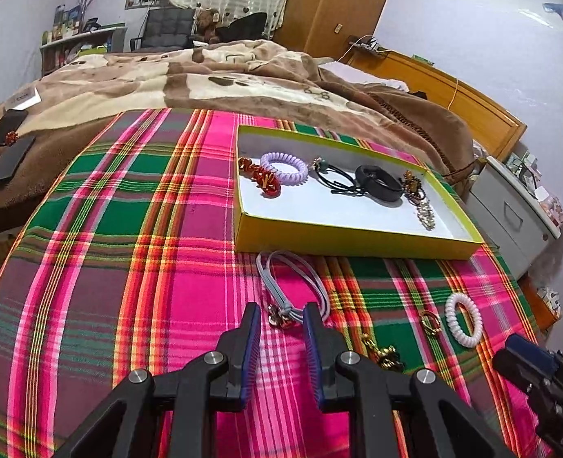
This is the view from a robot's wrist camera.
Need depth of the spot at pixel (370, 411) from the camera. Answer in inches. Just the number.
2.0

checking depth order, the spot at pixel (258, 201) or the spot at pixel (152, 316) nearer the camera?
spot at pixel (152, 316)

Distance of the spot at pixel (285, 118) from camera < 50 in? Write 1 for yes and 0 for no.
1

how far away is the spot at pixel (200, 330) from the camera in this shot
Answer in inches. Just the number.
4.9

dist the spot at pixel (258, 201) to the spot at pixel (200, 330) (inches)? Just the number.
4.8

Tell me how far into the scene the spot at pixel (462, 150) sits, measured from the camera. Answer in inches. Just the number.
27.7

Let me know the depth of the spot at pixel (485, 173). Answer in inches. Just the number.
27.0

Estimate how far the spot at pixel (285, 118) lies from the spot at pixel (152, 316) in the physical scene. Answer in inches. Just the number.
21.8

